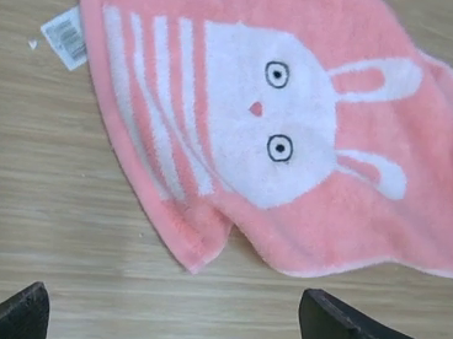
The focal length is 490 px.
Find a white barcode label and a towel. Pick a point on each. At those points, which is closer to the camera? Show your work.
White barcode label: at (63, 32), depth ≈ 29.4 cm
Towel: at (275, 108), depth ≈ 34.5 cm
Comparison: 29.4 < 34.5
Closer to the camera: white barcode label
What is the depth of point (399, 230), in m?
0.40
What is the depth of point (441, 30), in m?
0.40
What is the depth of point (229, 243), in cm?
34.3
